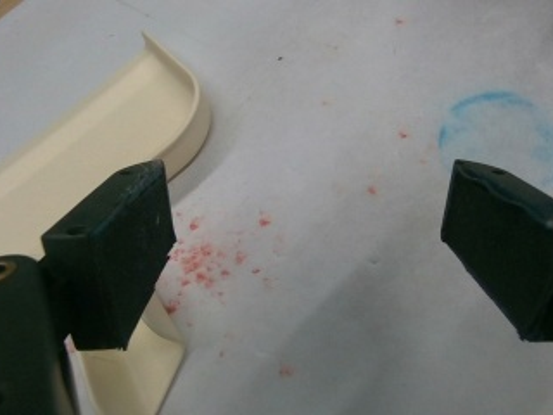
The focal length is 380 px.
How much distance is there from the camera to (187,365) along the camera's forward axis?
0.138 meters

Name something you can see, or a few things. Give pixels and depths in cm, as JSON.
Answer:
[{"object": "dustpan", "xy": [52, 173], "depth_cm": 20.8}]

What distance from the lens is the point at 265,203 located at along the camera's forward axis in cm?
16.1

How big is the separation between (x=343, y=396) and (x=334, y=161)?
0.297 feet

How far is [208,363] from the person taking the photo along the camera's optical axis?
136mm

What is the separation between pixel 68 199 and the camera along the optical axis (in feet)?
0.639

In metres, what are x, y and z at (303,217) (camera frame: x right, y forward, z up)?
(0.011, 0.152, -0.004)

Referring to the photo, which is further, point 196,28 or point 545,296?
point 196,28

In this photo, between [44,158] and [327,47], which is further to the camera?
[44,158]

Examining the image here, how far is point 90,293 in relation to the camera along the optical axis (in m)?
0.070

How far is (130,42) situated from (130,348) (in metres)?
0.201

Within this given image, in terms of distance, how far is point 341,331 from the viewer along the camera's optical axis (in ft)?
0.419

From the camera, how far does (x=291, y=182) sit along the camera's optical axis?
0.162 metres

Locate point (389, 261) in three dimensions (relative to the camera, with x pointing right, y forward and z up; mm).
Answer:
(41, 134, -20)

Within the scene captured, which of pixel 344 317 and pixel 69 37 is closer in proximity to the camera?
pixel 344 317

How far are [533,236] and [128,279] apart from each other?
82mm

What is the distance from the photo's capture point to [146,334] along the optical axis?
14.5 centimetres

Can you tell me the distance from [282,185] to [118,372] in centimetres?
9.5
